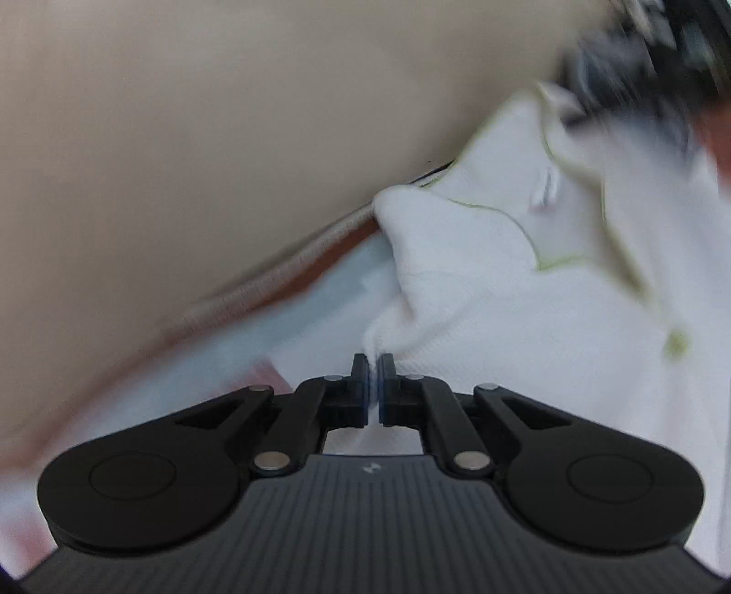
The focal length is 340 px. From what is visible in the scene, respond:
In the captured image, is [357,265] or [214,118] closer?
[214,118]

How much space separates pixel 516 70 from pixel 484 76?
63mm

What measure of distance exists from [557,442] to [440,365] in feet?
0.299

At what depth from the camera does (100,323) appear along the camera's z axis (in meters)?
0.134

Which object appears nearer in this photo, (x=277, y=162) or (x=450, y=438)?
(x=450, y=438)

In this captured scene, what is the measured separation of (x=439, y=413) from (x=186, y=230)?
0.140m

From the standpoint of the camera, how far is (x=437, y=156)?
0.242 m

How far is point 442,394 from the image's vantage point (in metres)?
0.095

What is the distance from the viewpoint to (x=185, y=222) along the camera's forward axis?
14.4cm

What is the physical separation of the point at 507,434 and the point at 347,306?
0.126 metres

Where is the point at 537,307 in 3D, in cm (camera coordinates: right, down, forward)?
(9.3, 0.7, 17.2)

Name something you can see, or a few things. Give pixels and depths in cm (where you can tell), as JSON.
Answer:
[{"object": "white polo shirt", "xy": [539, 292]}, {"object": "striped blanket", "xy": [315, 306], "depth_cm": 18.7}]

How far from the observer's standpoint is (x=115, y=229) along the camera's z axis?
119 millimetres

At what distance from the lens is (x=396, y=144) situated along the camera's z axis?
8.12 inches

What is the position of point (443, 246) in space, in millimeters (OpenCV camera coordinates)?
(42, -27, 190)

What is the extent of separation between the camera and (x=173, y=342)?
6.71 inches

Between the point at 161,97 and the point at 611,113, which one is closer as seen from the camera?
the point at 161,97

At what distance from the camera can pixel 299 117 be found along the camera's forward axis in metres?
0.152
